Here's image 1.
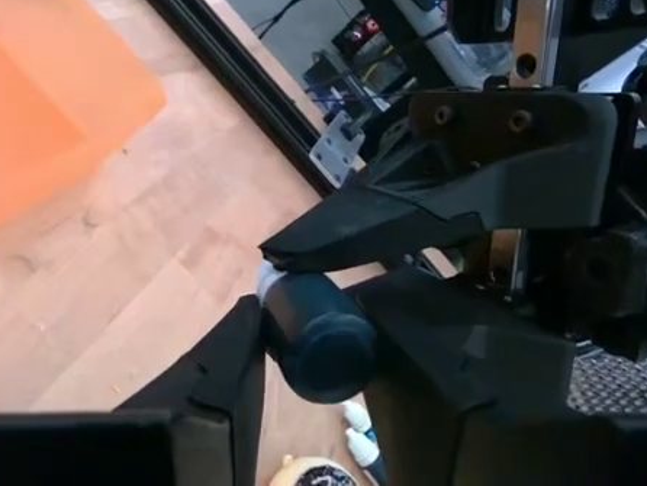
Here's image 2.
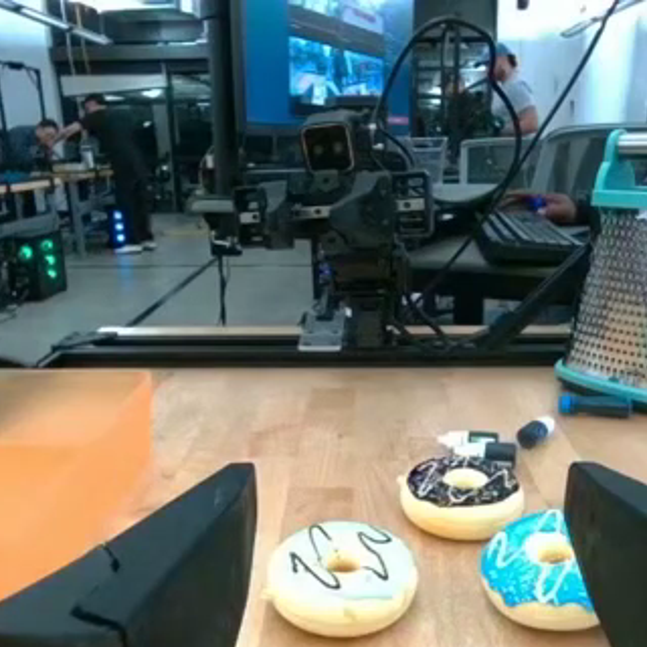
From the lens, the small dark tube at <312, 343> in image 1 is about 8 cm away.
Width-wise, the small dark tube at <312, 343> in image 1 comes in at 2 cm.
